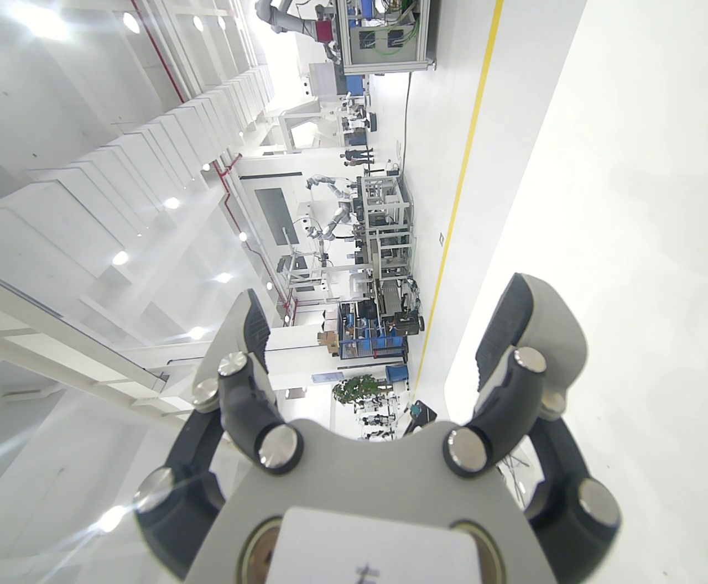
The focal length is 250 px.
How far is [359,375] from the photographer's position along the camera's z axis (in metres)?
6.269

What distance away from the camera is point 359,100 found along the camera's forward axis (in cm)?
603.4

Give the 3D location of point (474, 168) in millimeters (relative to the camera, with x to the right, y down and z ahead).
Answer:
(788, -835, 1952)

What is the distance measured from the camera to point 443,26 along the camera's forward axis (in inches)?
89.11

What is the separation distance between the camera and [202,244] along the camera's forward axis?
5.211 meters

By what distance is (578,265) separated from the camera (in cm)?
25.2

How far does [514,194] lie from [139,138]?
182.29 inches

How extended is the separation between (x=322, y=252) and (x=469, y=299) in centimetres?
339.1

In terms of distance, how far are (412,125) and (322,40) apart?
152.2cm

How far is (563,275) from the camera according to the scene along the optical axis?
10.81 inches

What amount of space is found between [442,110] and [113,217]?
159.12 inches

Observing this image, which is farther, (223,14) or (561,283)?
(223,14)

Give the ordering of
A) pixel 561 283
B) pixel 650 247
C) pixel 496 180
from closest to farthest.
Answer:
1. pixel 650 247
2. pixel 561 283
3. pixel 496 180

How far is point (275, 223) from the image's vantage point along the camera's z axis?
6748mm

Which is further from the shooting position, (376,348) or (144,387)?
(376,348)

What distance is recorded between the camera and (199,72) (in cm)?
503.5

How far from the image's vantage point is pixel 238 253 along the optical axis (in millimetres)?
6157

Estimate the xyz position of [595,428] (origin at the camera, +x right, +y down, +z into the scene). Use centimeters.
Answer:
(22.6, 16.0, 25.2)

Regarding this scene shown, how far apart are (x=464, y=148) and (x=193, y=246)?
5.360 m

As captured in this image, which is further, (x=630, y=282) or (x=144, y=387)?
(x=144, y=387)

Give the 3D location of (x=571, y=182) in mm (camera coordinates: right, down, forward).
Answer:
(201, -92, 251)

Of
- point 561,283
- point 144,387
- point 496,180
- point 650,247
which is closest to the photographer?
point 650,247

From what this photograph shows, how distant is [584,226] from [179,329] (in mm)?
6225
